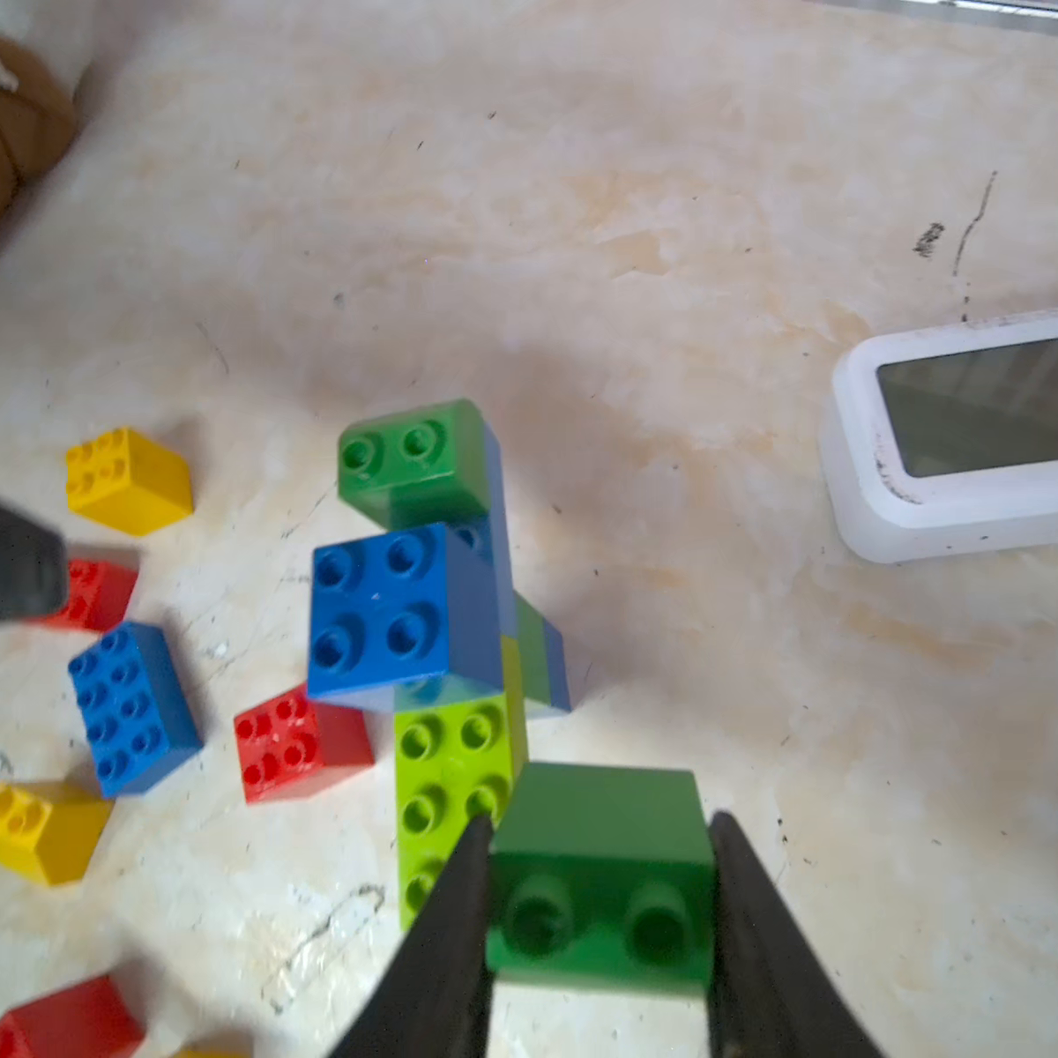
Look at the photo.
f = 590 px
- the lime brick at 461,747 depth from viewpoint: 6 inches
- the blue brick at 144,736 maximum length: 3 inches
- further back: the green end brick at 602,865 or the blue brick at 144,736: the blue brick
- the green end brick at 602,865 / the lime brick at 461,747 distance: 3 inches
